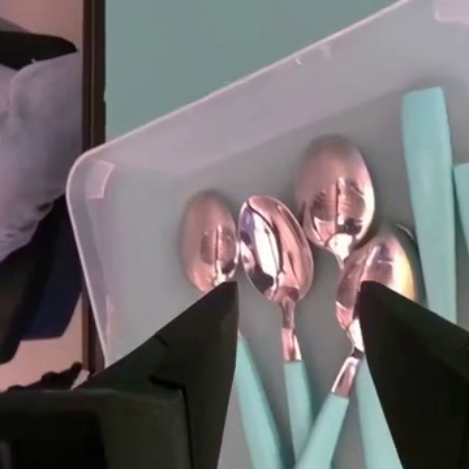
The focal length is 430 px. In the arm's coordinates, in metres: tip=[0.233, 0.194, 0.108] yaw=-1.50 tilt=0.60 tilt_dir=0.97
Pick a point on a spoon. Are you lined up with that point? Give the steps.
Spoon: at (209, 227)
Going straight down, the gripper lands at: (389, 276)
Offset right in the image ≈ -0.094 m
Offset up in the image ≈ 0.023 m
Image right, in the arm's axes = (cos(yaw), sin(yaw)) = (cos(-1.50), sin(-1.50)) = (0.071, -0.997)
Image up, in the arm's axes = (-sin(yaw), cos(yaw)) = (0.997, 0.071)
Move = offset right × image right + offset up × image up = -0.094 × (0.071, -0.997) + 0.023 × (0.997, 0.071) = (0.016, 0.095) m
New position = tip + move = (0.233, 0.194) + (0.016, 0.095) = (0.249, 0.289) m
Length of the move = √(0.016² + 0.095²) = 0.096 m
Lined up (within 0.02 m)? 0.096 ≥ 0.02, so no
